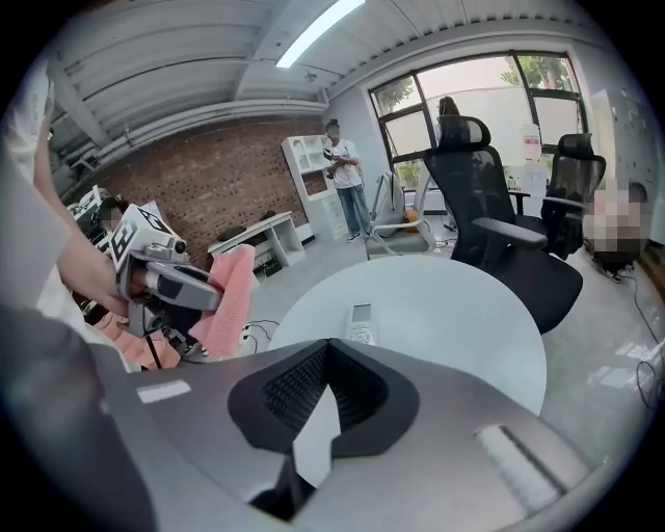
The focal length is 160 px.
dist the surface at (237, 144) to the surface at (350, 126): 2.28 metres
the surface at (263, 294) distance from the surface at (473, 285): 2.01 metres
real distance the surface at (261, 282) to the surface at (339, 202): 1.96 metres
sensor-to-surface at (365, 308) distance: 0.29 metres
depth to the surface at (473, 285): 0.26 metres
